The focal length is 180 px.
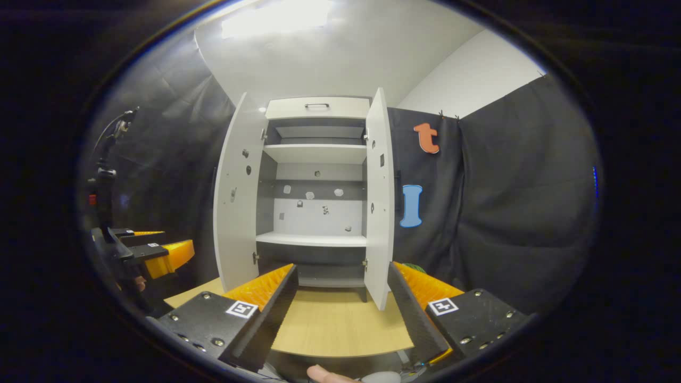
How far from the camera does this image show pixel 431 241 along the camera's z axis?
3.349ft

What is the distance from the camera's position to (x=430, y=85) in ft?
4.653

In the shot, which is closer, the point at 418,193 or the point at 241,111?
the point at 241,111

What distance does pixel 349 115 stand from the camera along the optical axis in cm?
70.0

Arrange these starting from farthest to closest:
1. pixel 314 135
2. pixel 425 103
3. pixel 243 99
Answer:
pixel 425 103 > pixel 314 135 > pixel 243 99

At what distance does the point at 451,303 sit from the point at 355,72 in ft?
7.836

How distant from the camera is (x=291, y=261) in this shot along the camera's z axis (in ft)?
2.983

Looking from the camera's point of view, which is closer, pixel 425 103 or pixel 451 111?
pixel 451 111

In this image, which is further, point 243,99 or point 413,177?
point 413,177

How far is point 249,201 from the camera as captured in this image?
582 millimetres

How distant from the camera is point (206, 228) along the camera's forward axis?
849 millimetres

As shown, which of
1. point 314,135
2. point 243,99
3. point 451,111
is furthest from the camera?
point 451,111

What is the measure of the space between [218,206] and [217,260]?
0.179 meters

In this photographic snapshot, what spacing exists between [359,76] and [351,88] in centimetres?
27.4

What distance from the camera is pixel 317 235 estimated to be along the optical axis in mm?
910

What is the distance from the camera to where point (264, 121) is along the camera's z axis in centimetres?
65.1

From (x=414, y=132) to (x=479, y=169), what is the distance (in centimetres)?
56.0

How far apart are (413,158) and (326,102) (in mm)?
700

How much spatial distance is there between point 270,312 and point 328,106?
0.832 m

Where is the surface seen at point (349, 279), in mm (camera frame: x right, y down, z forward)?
(37, 456, 725)

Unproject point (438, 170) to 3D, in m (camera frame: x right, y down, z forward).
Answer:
(0.678, -0.200, 1.047)

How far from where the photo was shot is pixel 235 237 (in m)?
0.459

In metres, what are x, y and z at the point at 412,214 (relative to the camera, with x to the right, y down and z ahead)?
(0.459, 0.139, 1.026)
